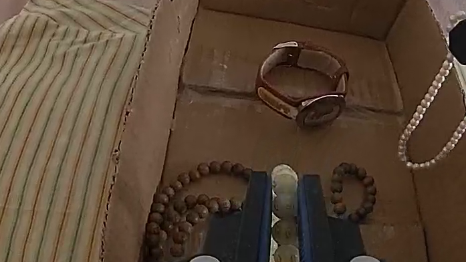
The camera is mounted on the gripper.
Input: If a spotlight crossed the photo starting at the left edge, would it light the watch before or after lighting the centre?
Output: After
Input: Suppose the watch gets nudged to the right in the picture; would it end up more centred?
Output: No
